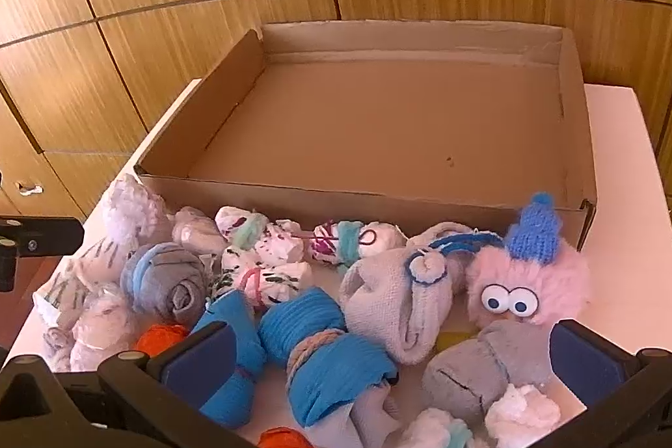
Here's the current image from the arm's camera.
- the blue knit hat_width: 0.02 metres
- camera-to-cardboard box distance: 0.33 metres
